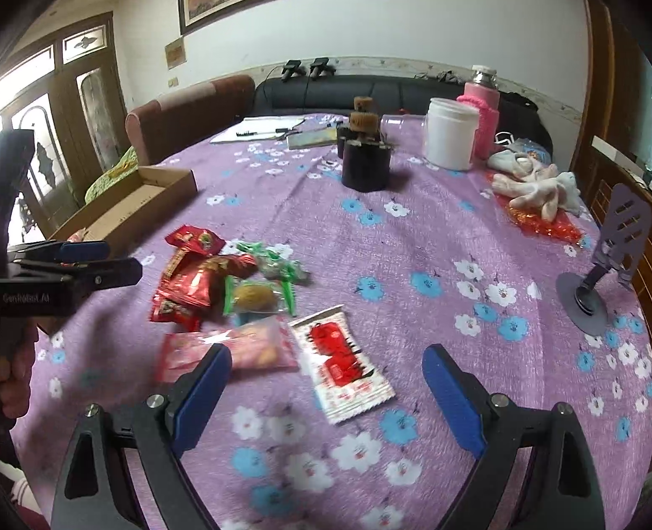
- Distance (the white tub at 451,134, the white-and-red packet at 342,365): 0.35 m
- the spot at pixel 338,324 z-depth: 0.16 m
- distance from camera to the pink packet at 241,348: 0.14 m
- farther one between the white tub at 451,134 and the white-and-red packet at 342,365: The white tub
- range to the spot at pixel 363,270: 0.21 m
